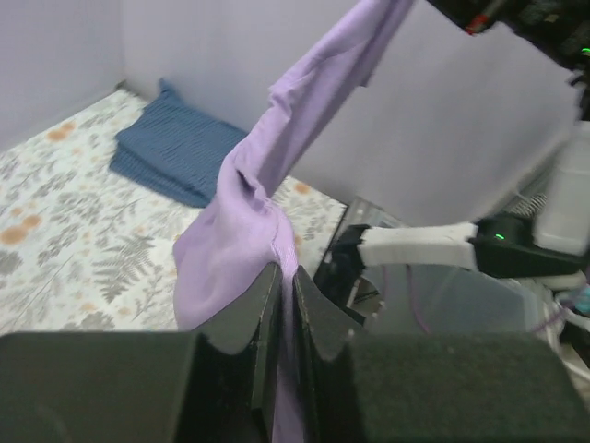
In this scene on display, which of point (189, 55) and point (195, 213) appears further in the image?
point (189, 55)

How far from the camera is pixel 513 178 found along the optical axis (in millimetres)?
786

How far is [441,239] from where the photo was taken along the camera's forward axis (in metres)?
0.574

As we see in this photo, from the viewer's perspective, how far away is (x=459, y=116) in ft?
2.453

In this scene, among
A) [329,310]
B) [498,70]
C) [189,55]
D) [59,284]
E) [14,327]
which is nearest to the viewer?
[329,310]

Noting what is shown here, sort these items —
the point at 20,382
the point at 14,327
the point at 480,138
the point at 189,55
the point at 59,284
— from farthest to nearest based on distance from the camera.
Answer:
the point at 189,55 > the point at 480,138 > the point at 59,284 > the point at 14,327 > the point at 20,382

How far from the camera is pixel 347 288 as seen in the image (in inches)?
29.17

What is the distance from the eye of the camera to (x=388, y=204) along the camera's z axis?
960 millimetres

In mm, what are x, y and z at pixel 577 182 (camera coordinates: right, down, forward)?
(350, -51, 431)

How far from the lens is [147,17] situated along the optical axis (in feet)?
2.889

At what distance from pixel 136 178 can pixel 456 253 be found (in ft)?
2.178

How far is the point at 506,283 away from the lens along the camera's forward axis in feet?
3.069

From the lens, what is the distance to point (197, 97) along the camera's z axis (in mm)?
973

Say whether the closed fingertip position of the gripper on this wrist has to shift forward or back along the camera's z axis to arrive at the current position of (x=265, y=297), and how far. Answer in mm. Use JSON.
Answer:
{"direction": "back", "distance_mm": 46}

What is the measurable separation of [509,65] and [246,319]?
0.773 metres

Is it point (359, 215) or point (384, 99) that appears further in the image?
point (359, 215)

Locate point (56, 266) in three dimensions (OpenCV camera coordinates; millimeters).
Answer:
(-408, 73, 631)

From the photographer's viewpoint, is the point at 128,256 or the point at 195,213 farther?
the point at 195,213

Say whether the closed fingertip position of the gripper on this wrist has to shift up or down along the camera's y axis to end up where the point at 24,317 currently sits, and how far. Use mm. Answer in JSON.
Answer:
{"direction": "down", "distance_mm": 129}

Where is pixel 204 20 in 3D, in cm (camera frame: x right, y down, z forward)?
(-19.4, -47.3, 83.1)

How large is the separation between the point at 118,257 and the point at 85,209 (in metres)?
0.135

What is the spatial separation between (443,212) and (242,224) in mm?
859

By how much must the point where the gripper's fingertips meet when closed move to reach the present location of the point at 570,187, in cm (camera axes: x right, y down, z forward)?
(34.8, -6.3, 28.8)

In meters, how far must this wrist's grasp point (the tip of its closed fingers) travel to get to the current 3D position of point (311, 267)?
0.653

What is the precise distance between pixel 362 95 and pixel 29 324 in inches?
29.95

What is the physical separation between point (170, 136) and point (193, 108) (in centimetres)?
12.7

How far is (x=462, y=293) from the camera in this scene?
867mm
